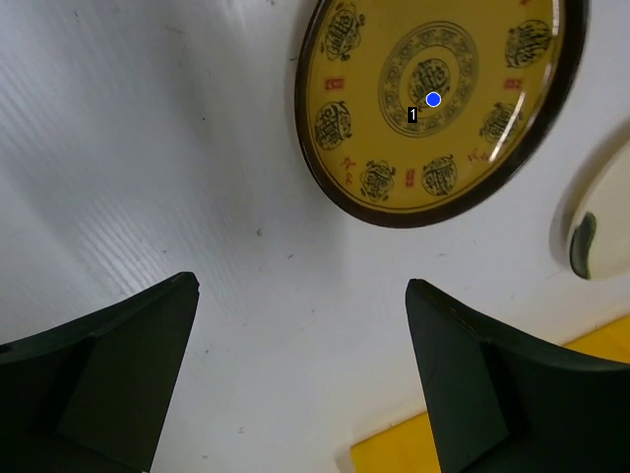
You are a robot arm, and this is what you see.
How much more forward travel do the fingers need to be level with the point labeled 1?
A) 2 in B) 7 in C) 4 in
C
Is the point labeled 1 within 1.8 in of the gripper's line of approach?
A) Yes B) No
B
